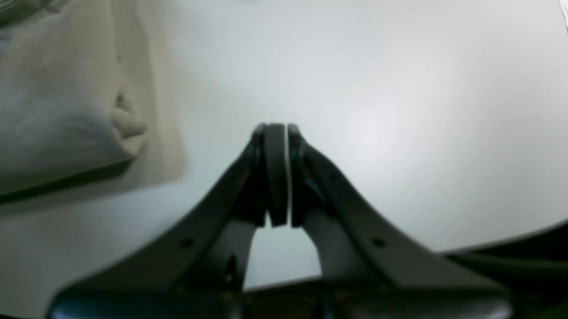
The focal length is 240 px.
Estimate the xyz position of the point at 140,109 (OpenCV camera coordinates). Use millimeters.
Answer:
(-117, -41, 197)

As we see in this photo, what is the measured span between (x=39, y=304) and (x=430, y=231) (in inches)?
11.38

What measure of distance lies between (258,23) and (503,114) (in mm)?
255

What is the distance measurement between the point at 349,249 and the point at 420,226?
17.3 centimetres

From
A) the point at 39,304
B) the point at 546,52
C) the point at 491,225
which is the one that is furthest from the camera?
the point at 546,52

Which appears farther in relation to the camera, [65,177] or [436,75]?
[436,75]

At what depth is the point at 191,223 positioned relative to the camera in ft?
0.208

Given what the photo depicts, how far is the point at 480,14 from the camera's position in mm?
269

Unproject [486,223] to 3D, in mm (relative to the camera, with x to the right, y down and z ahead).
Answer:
(172, 55, 206)

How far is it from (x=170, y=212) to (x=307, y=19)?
0.216 meters

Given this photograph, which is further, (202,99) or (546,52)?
(546,52)

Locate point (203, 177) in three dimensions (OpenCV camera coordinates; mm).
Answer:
(-64, 14, 190)

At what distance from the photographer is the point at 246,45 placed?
224 millimetres

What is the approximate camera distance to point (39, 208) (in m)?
0.172

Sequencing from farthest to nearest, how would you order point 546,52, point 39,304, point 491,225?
point 546,52 → point 491,225 → point 39,304

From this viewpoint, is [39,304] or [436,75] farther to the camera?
[436,75]

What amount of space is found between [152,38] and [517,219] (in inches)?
14.17

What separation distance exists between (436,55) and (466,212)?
156 millimetres

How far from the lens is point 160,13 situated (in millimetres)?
224

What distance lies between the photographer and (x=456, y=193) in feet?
0.688

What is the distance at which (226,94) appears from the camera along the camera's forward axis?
209 millimetres

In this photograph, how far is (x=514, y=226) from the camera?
20.8cm

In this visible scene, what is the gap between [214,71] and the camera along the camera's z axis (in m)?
0.214
